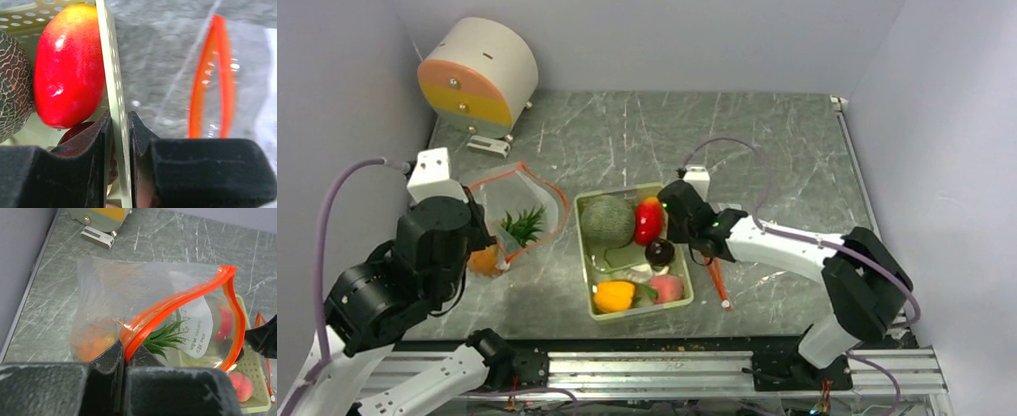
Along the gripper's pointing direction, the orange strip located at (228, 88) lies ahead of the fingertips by 1 cm.
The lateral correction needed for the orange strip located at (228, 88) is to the right.
